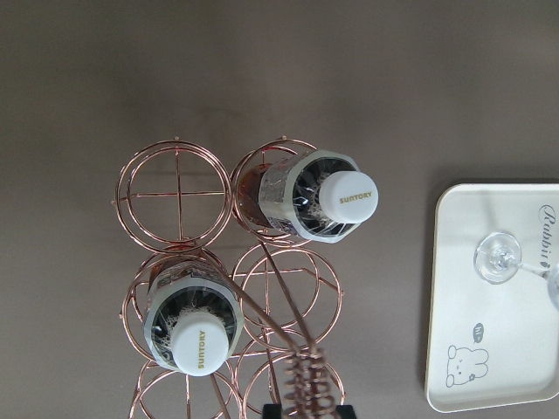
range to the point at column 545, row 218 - 0.547 meters
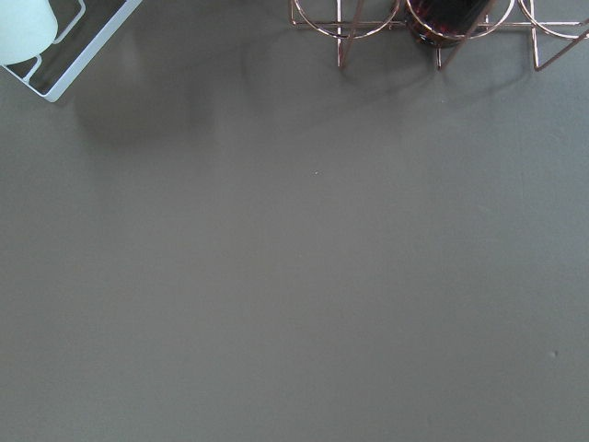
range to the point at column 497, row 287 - 0.370 meters
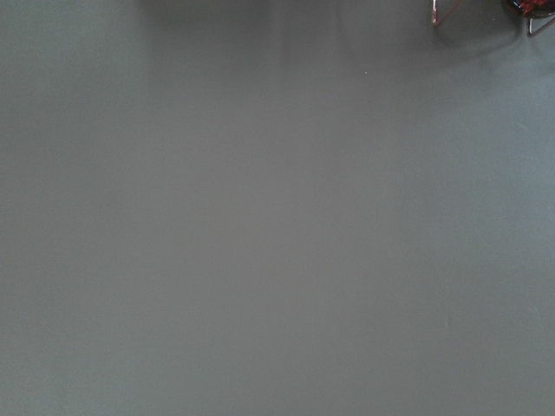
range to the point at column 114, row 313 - 0.344 meters
